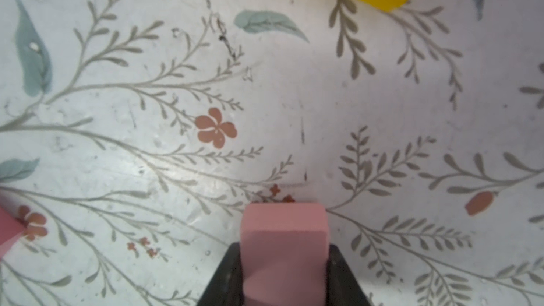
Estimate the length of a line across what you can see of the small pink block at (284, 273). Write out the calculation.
Real size ~ 2.8 cm
Edge pixels: (243, 273), (326, 273)
Size in pixels = 326 - 243 = 83 px
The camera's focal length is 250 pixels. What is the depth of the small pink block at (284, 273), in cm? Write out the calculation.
Depth = focal length * real size / size in pixels = 250 * 2.8 / 83 = 8.4 cm
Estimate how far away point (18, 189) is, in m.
0.098
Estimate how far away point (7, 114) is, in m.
0.092
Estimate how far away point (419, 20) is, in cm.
8.0
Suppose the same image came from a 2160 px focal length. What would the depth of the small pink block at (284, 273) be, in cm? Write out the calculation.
Depth = focal length * real size / size in pixels = 2160 * 2.8 / 83 = 72.9 cm
